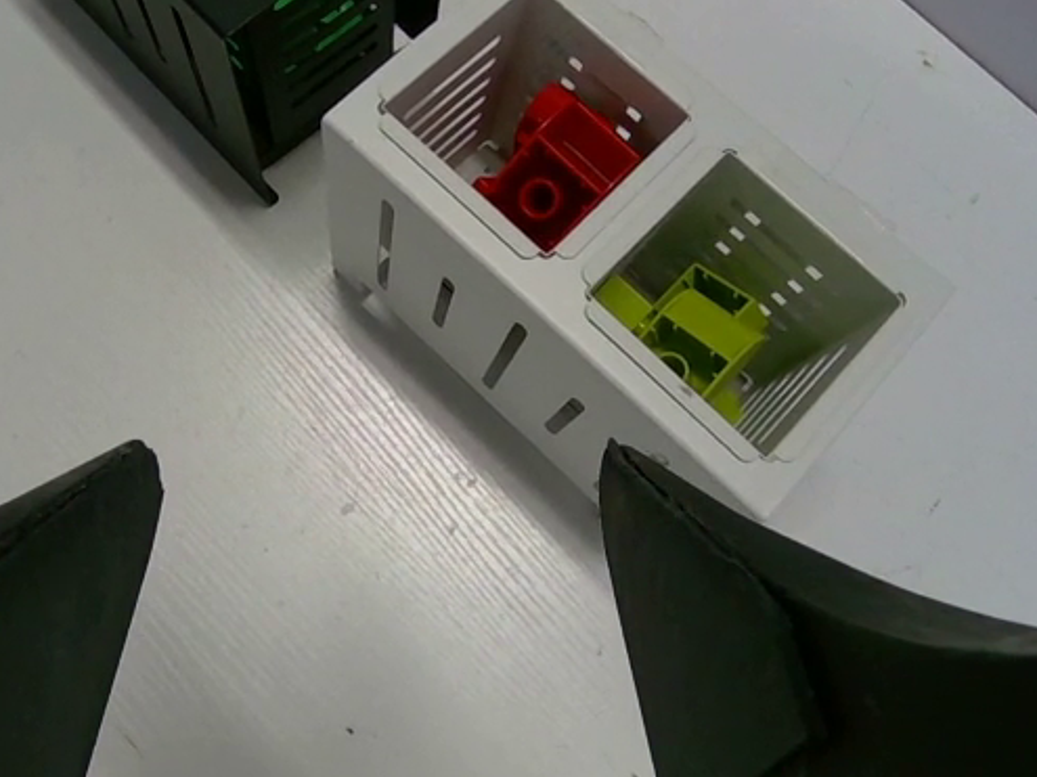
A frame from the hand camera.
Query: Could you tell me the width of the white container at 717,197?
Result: 18.4 cm
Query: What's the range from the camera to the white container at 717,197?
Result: 29.4 cm
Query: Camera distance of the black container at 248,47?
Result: 29.6 cm
